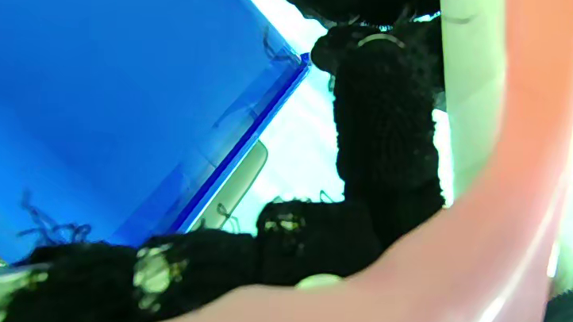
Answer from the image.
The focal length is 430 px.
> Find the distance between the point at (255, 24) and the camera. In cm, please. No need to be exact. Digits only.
30
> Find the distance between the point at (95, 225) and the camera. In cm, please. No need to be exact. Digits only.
22
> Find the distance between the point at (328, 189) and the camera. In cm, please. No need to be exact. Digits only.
64
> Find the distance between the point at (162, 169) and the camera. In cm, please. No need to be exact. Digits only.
24
